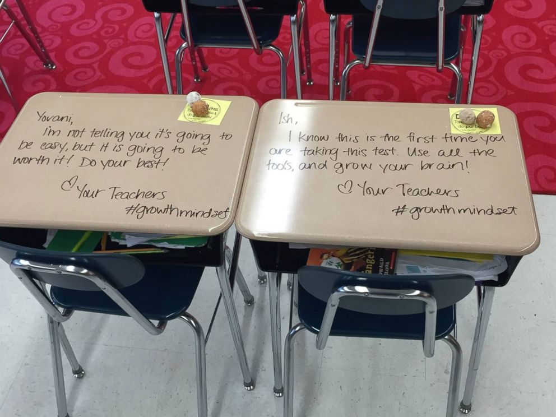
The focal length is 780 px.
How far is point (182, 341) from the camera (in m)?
2.274
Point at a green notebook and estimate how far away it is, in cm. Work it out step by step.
Position in the image: (74, 241)
Opposite edges: (48, 244), (101, 238)
Size in pixels = √((101 − 48)² + (244 − 238)²) = 53 px
True size ≈ 12.5 cm
Distance = focal length × true size / size in pixels = 780 × 12.5 / 53 = 184.0 cm
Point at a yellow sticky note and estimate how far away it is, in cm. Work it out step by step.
Position in the image: (212, 115)
Opposite edges: (177, 119), (229, 106)
Size in pixels = √((229 − 177)² + (119 − 106)²) = 54 px
True size ≈ 12.9 cm
Distance = focal length × true size / size in pixels = 780 × 12.9 / 54 = 186.3 cm
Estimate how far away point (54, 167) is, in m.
1.808
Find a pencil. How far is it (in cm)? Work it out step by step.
Position in the image: (134, 251)
Opposite edges: (92, 252), (167, 250)
Size in pixels = √((167 − 92)² + (252 − 250)²) = 75 px
True size ≈ 17.2 cm
Distance = focal length × true size / size in pixels = 780 × 17.2 / 75 = 178.9 cm
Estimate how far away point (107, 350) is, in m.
2.260
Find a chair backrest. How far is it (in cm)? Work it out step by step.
Position in the image: (385, 306)
Opposite edges: (299, 283), (467, 293)
Size in pixels = √((467 − 299)² + (293 − 283)²) = 168 px
True size ≈ 33.2 cm
Distance = focal length × true size / size in pixels = 780 × 33.2 / 168 = 154.1 cm
